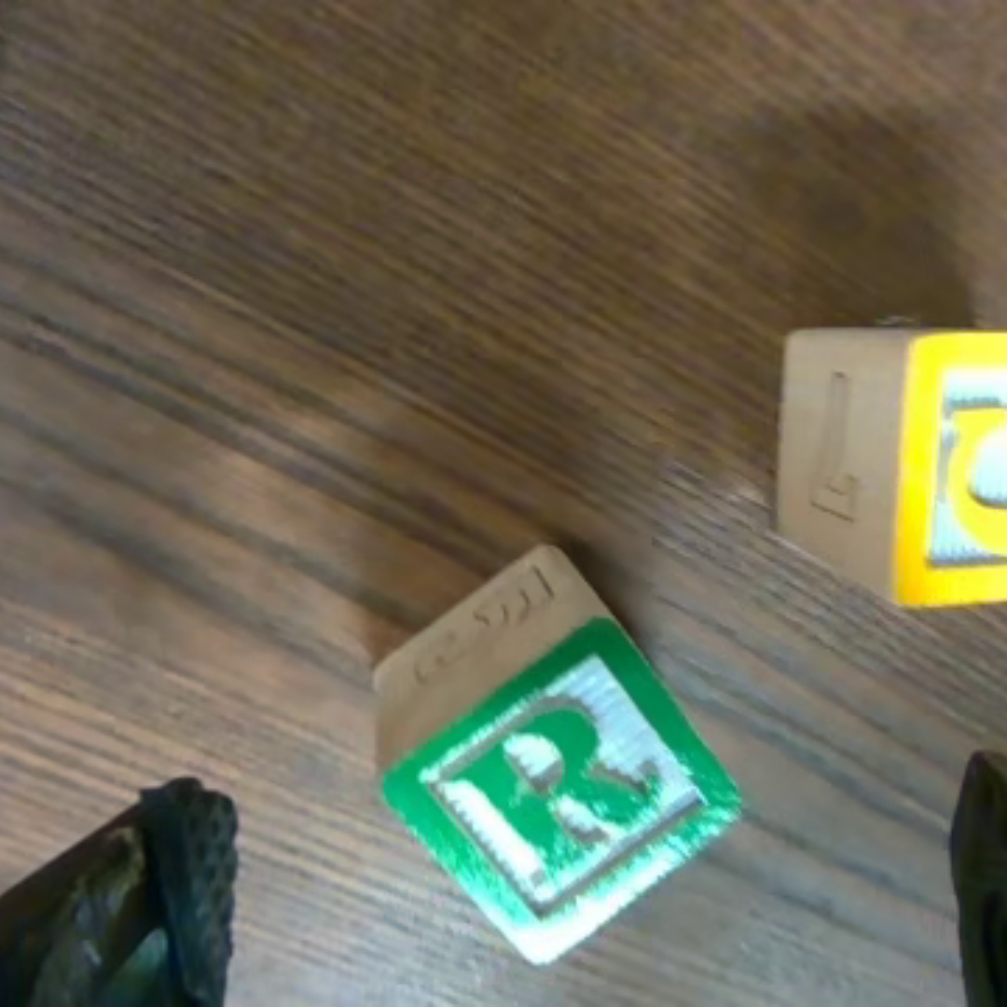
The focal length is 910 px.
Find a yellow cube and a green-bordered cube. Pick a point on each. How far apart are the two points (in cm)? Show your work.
Yellow cube: at (958, 432), depth: about 10.0 cm
Green-bordered cube: at (566, 793), depth: about 10.0 cm
Difference across the image: about 5.9 cm
Depth difference = 10.0 - 10.0 = 0.0 cm
Straight-line distance = sqrt(difference across the image^2 + depth difference^2) = sqrt(5.9^2 + 0.0^2) = 5.9 cm
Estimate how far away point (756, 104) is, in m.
0.12
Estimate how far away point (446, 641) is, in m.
0.12
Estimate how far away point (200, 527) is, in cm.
11.6
